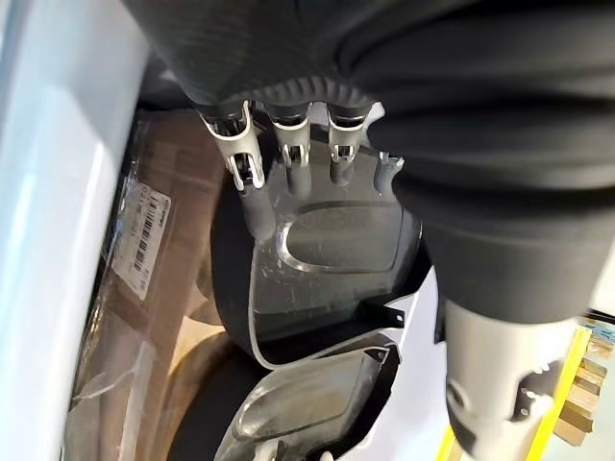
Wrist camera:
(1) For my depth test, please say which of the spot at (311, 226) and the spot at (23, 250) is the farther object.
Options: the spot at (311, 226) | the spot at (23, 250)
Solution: the spot at (311, 226)
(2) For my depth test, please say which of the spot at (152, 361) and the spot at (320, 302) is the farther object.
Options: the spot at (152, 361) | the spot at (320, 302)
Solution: the spot at (320, 302)
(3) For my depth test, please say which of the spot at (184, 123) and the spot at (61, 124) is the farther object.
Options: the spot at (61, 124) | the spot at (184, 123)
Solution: the spot at (184, 123)
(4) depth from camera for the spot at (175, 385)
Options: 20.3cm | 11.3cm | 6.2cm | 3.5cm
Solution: 20.3cm
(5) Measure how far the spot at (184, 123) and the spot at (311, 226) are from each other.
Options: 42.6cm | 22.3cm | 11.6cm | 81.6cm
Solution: 11.6cm
